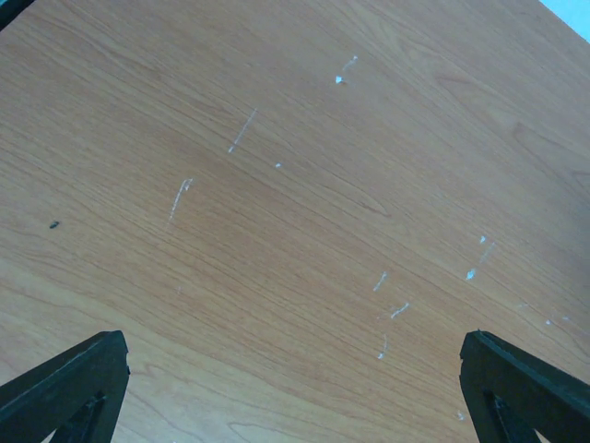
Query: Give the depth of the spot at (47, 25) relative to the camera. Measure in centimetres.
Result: The camera is 26.3 centimetres from the spot at (47, 25).
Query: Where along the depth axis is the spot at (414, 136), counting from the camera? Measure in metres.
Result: Roughly 0.347 metres from the viewpoint.
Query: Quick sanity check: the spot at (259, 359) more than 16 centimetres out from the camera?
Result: Yes.
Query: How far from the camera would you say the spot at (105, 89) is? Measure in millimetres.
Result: Roughly 267 millimetres from the viewpoint.
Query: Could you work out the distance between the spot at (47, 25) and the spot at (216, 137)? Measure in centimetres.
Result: Roughly 14.5 centimetres.
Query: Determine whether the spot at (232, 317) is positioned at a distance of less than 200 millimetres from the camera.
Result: No.
